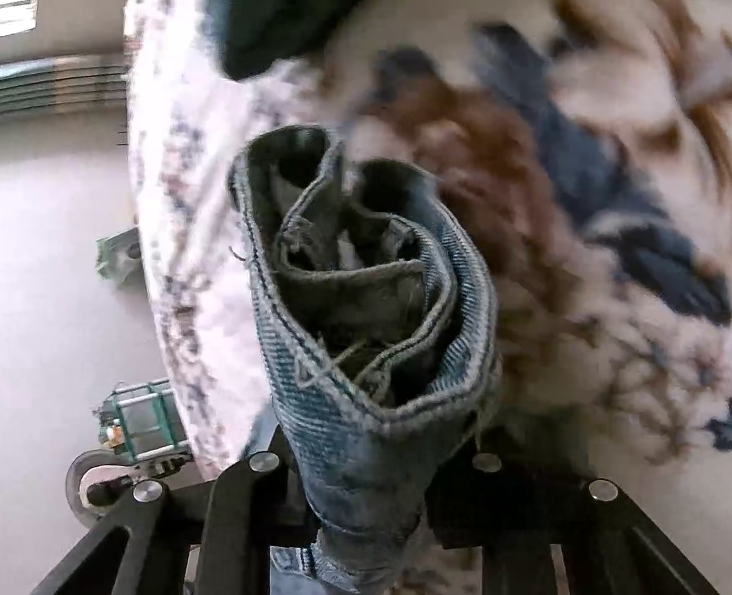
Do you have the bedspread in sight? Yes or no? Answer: Yes.
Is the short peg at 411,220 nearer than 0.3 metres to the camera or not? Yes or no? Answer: Not found.
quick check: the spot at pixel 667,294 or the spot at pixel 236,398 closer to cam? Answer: The spot at pixel 667,294.
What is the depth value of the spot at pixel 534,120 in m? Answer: 0.173 metres.
